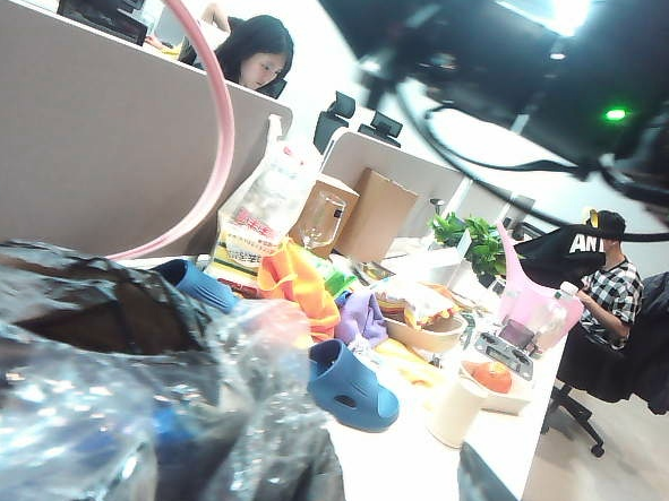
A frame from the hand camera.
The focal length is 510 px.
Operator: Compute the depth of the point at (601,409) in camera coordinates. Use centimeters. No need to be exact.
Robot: The camera is 363 cm from the point at (601,409).
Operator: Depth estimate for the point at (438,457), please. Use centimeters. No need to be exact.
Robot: About 77 cm.
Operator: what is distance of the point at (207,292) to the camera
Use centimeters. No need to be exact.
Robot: Depth: 76 cm.
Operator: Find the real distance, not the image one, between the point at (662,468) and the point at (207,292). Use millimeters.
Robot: They're about 3545 mm apart.
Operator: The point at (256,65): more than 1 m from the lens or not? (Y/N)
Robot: Y
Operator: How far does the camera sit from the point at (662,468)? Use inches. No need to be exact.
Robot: The depth is 124 in.
